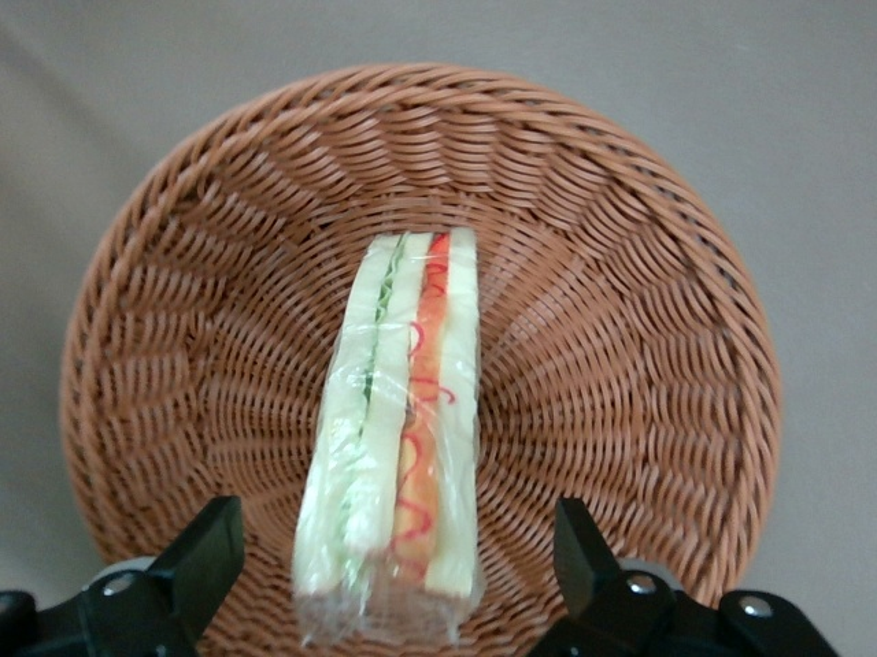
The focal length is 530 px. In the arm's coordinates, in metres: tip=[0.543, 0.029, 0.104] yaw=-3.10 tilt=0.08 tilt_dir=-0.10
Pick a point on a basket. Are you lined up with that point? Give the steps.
Basket: pixel (165, 342)
Where the gripper would land: (402, 505)
Gap right in the picture ≈ -0.120 m
Gap up in the picture ≈ 0.037 m
Picture right, in the arm's axes = (cos(yaw), sin(yaw)) = (cos(-3.10), sin(-3.10)) = (-0.999, -0.042)
Picture up, in the arm's axes = (-sin(yaw), cos(yaw)) = (0.042, -0.999)
Move = gap right × picture right + gap up × picture up = -0.120 × (-0.999, -0.042) + 0.037 × (0.042, -0.999) = (0.121, -0.032) m
Target = tip + move = (0.543, 0.029) + (0.121, -0.032) = (0.664, -0.003) m
Length of the move = √(0.121² + (-0.032)²) = 0.125 m
Lined up (within 0.02 m)? 0.125 ≥ 0.02, so no
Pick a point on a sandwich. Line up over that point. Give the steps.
Sandwich: pixel (398, 438)
Where the gripper would land: (402, 505)
Gap right in the picture ≈ -0.001 m
Gap up in the picture ≈ 0.020 m
Picture right, in the arm's axes = (cos(yaw), sin(yaw)) = (cos(-3.10), sin(-3.10)) = (-0.999, -0.042)
Picture up, in the arm's axes = (-sin(yaw), cos(yaw)) = (0.042, -0.999)
Move = gap right × picture right + gap up × picture up = -0.001 × (-0.999, -0.042) + 0.020 × (0.042, -0.999) = (0.002, -0.020) m
Target = tip + move = (0.543, 0.029) + (0.002, -0.020) = (0.545, 0.009) m
Length of the move = √(0.002² + (-0.020)²) = 0.02010 m
Lined up to begin with (within 0.02 m)? 0.02010 ≥ 0.02, so no
